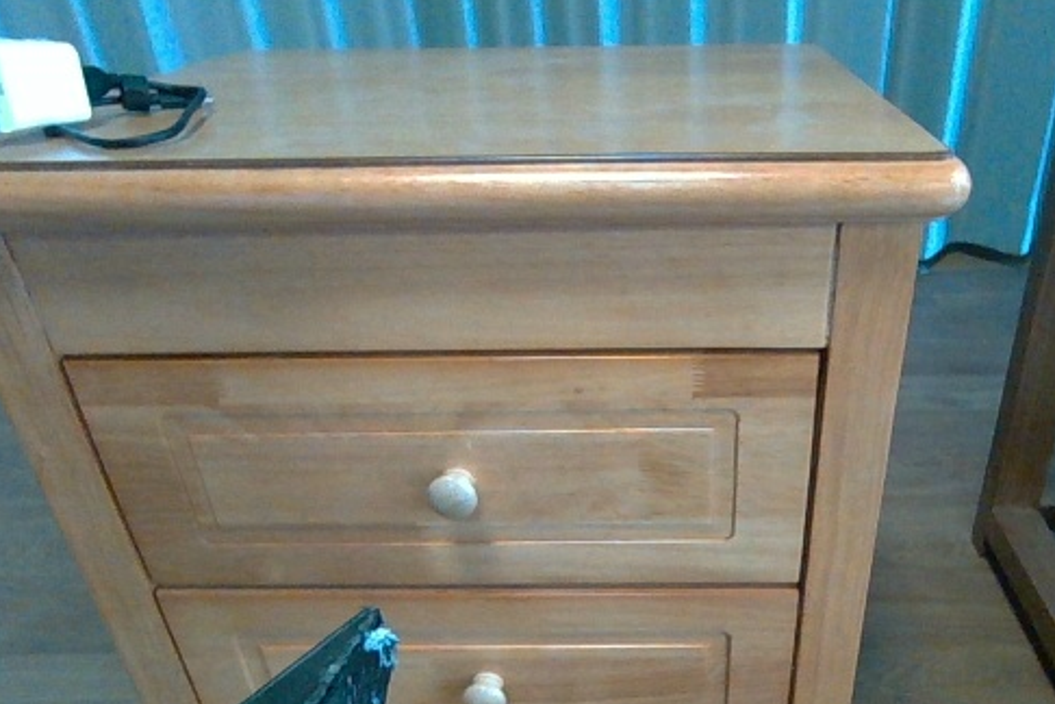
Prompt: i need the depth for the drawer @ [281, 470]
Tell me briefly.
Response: Roughly 450 mm from the viewpoint.

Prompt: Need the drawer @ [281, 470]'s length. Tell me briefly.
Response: Best guess, 367 mm.

